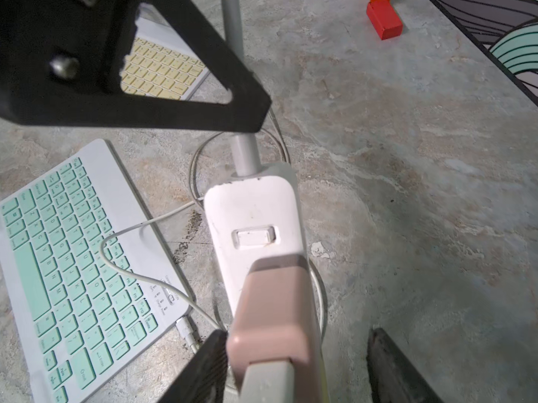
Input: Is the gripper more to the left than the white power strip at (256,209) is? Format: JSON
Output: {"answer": false}
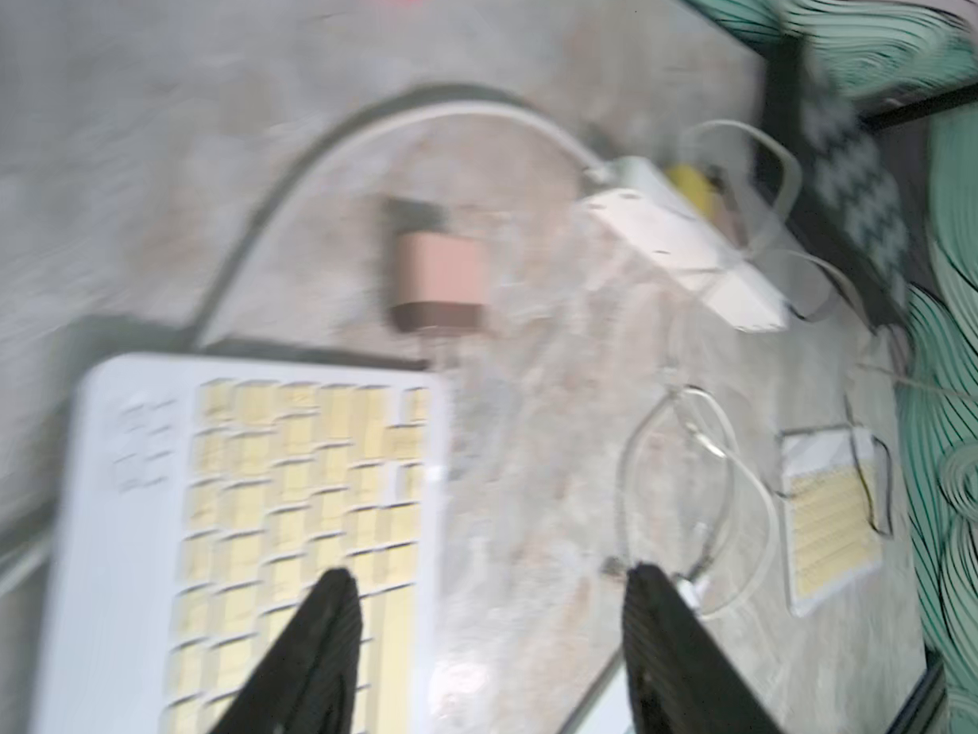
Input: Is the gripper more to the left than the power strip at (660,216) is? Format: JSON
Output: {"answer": true}
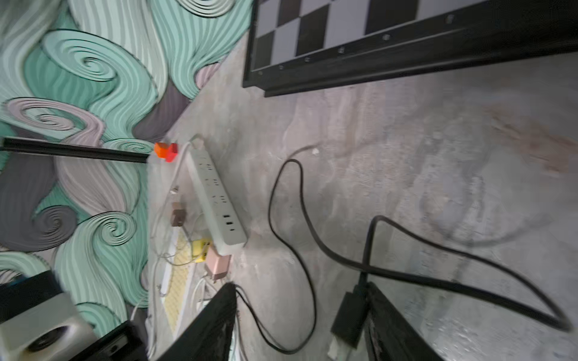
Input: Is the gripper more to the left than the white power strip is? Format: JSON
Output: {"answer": false}
